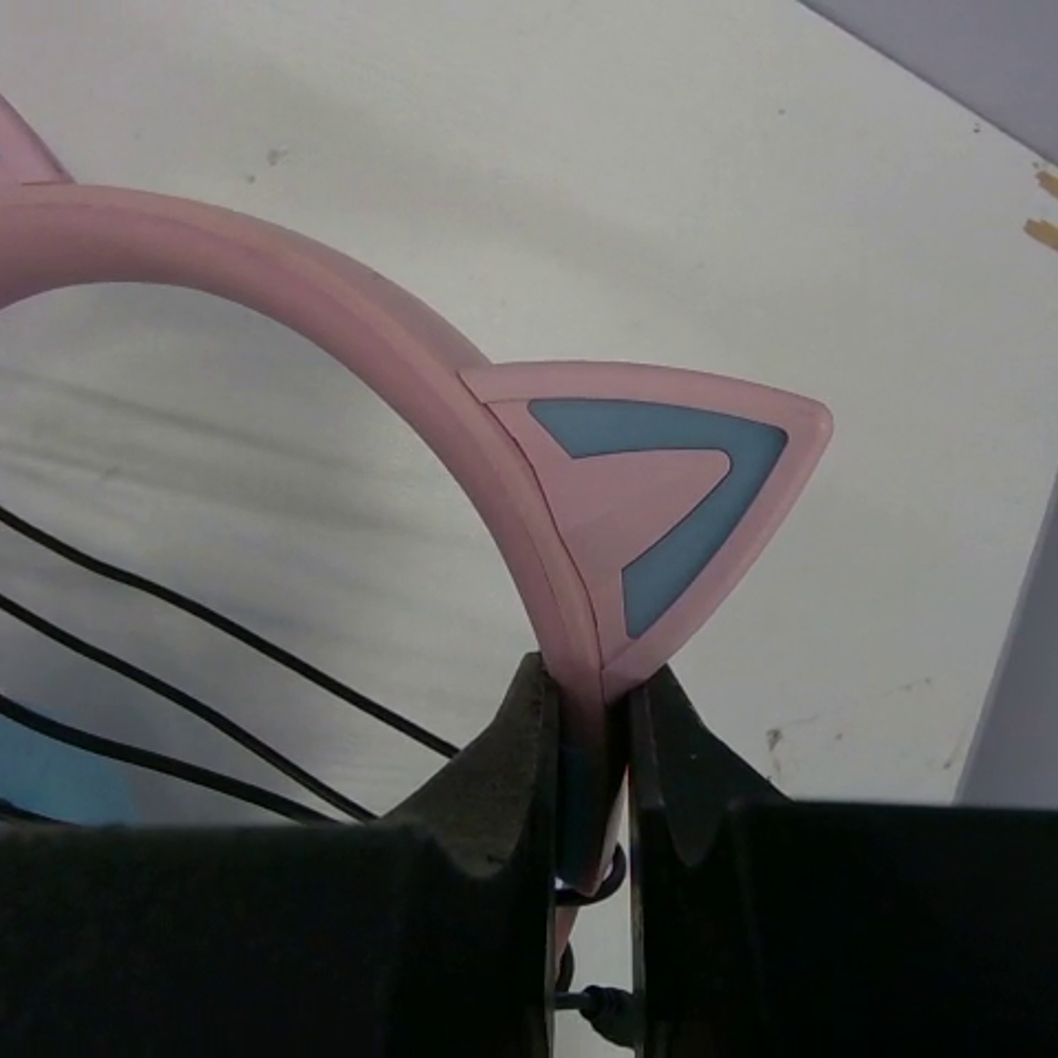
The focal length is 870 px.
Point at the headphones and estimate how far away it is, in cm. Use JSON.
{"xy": [627, 486], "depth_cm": 12.3}
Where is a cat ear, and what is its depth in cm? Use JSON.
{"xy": [671, 472], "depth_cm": 12.3}
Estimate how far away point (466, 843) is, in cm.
7.3
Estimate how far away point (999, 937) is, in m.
0.031
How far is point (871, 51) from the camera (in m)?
0.309
